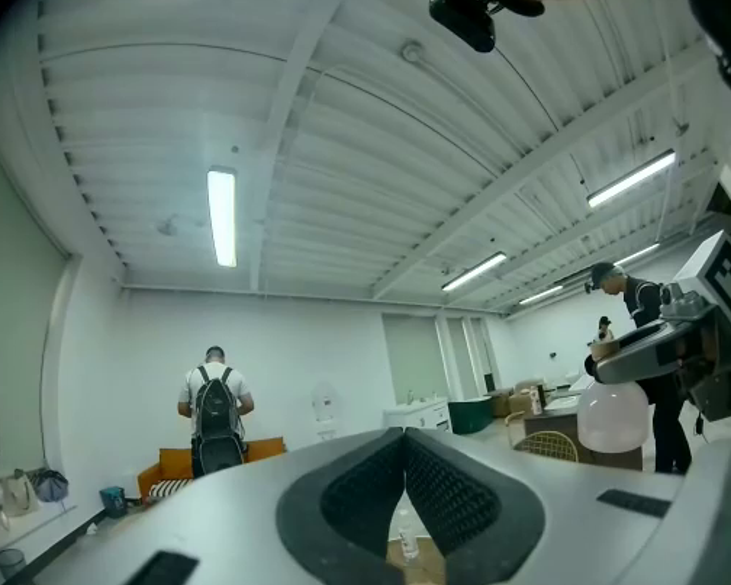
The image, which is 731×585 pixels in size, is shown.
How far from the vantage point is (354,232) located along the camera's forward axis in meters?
2.55

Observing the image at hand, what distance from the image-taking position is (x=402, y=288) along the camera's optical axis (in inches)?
157.94

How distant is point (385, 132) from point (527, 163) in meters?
1.30

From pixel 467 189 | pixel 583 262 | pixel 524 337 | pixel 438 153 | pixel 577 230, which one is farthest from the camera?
pixel 524 337

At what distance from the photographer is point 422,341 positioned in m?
4.24

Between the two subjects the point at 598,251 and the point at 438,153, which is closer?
the point at 438,153

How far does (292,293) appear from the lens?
3.25 meters

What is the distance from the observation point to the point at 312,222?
7.599ft

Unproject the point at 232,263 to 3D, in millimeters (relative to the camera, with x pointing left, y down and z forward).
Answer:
(1313, -304, 2084)

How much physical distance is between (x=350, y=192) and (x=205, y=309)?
2472 millimetres

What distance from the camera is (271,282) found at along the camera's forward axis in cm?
316.6

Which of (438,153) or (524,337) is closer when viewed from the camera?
(438,153)

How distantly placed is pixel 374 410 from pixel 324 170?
126.92 inches

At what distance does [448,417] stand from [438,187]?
3.41 metres

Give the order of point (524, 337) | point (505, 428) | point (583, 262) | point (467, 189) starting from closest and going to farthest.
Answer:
1. point (467, 189)
2. point (505, 428)
3. point (583, 262)
4. point (524, 337)

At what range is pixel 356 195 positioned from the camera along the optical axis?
6.629ft

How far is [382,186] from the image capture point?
1.94 meters

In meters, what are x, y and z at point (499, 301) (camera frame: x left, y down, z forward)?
(-3.306, 0.160, 4.812)

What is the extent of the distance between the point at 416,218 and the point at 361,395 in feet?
8.69

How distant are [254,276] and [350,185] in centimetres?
164.6

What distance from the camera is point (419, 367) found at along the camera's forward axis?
3.94 metres

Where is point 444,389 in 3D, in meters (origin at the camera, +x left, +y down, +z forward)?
(-1.582, 1.986, 3.998)
